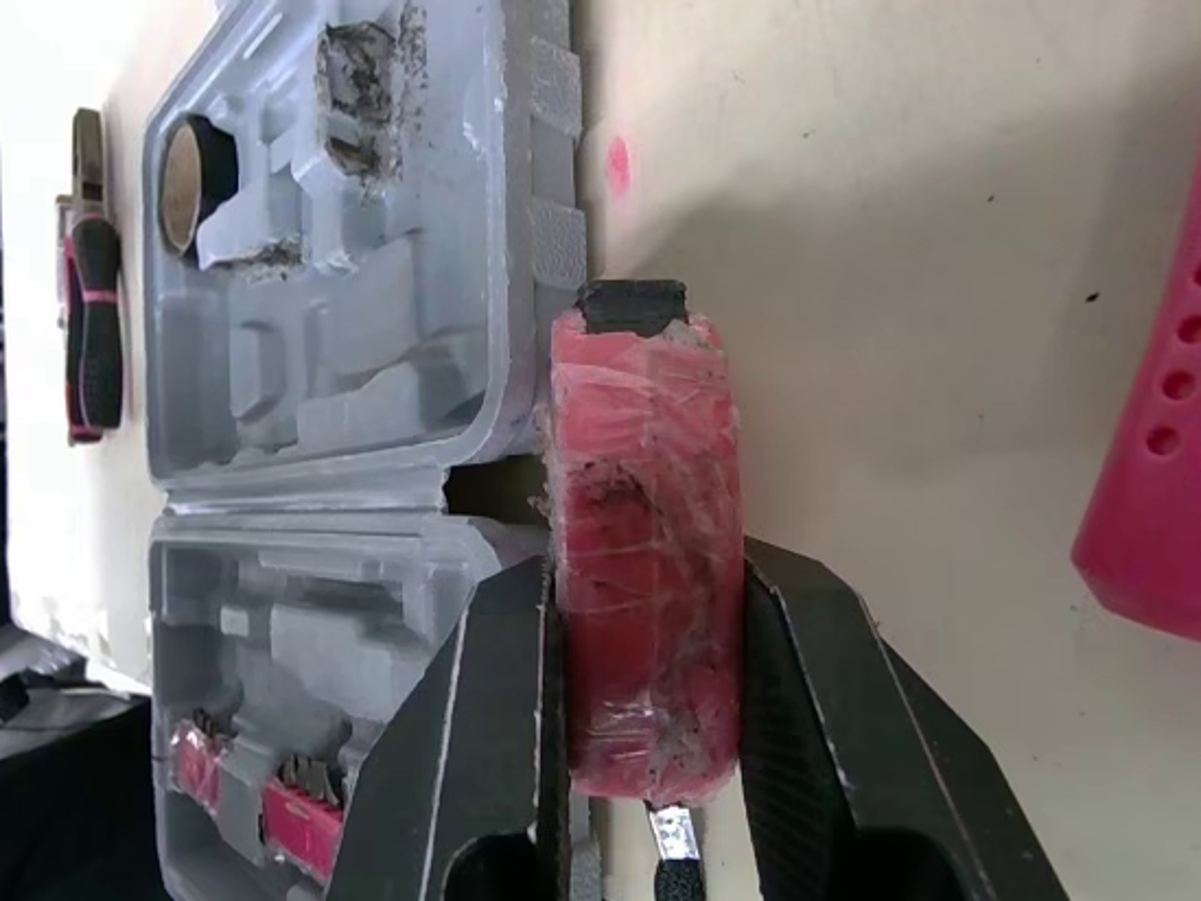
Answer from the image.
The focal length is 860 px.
**How much is the width of the red tape measure? (in cm) Return JSON.**
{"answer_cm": 1.8}

**how big is the red tape measure lengthwise
(in cm) Return JSON.**
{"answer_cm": 4.5}

